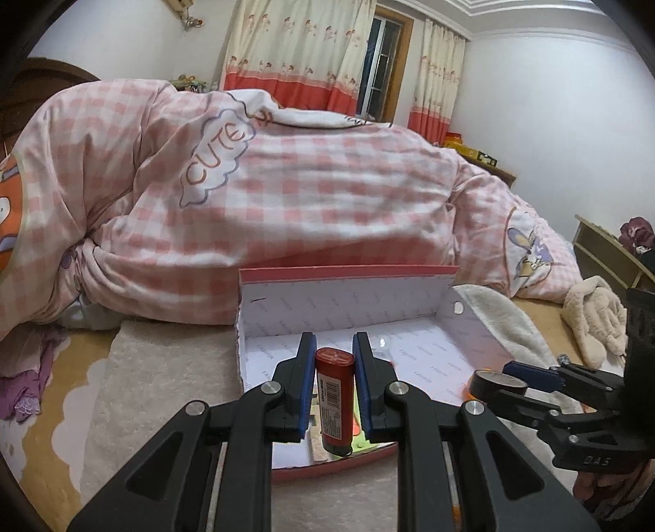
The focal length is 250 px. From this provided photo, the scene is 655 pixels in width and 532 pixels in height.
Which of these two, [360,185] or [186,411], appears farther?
[360,185]

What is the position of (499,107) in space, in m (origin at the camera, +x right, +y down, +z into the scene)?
(1.685, -1.692, 1.685)

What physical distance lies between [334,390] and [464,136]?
3.044m

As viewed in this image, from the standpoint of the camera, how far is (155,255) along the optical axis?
0.214 metres

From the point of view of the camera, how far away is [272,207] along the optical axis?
24.0 cm

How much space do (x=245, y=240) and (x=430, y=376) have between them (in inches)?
9.87

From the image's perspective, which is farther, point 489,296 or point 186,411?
point 489,296

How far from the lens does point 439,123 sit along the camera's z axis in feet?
7.626

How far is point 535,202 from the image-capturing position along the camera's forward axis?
5.159 feet

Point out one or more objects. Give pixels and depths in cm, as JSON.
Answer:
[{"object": "red lighter", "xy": [335, 399], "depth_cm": 10.9}]

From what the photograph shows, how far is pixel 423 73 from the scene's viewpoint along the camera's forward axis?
197.7 centimetres

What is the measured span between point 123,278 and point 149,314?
0.051m

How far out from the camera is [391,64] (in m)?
2.053

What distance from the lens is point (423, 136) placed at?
2.373 metres

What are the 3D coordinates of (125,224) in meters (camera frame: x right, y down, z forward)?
(-0.240, -0.058, 0.211)

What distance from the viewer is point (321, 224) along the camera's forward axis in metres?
0.247

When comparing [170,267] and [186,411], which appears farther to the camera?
[170,267]

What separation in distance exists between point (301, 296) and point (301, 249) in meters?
0.049
